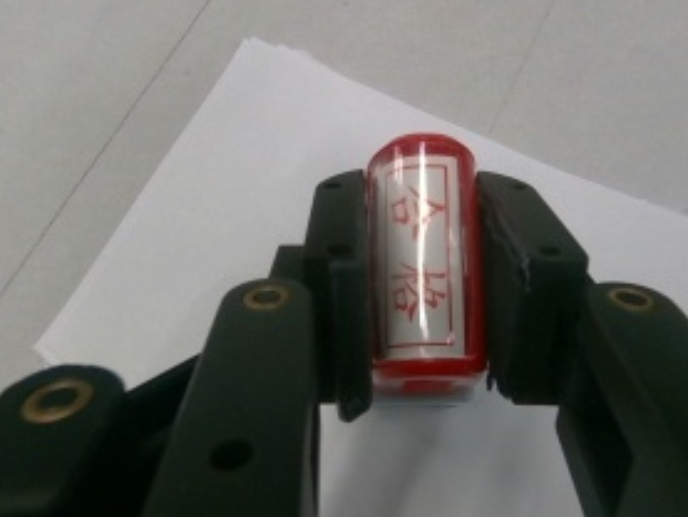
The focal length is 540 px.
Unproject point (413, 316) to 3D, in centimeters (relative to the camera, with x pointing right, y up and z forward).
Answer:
(1.3, -1.1, 9.9)

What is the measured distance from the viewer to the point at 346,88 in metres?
0.152

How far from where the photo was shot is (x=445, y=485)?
0.388 feet

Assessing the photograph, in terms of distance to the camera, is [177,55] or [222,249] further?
[177,55]

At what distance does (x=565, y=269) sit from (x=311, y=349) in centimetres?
4.0

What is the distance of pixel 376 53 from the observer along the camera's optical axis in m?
0.156

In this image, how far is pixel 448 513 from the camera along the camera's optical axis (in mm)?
116

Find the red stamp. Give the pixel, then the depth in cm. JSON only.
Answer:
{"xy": [420, 264], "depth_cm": 10.1}

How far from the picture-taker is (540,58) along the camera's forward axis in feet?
0.503

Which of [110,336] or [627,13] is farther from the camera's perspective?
[627,13]

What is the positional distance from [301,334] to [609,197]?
10.4 centimetres

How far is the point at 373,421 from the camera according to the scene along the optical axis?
124mm

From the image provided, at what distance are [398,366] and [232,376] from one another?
1.61 inches

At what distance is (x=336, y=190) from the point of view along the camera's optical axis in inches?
4.22

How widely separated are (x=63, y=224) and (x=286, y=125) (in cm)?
6.4

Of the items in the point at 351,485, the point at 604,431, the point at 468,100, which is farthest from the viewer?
the point at 468,100

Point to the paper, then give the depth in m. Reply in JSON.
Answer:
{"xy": [229, 197], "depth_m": 0.144}

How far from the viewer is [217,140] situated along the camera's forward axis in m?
0.149

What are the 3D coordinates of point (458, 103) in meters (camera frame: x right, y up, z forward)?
(0.032, 0.043, 0.150)
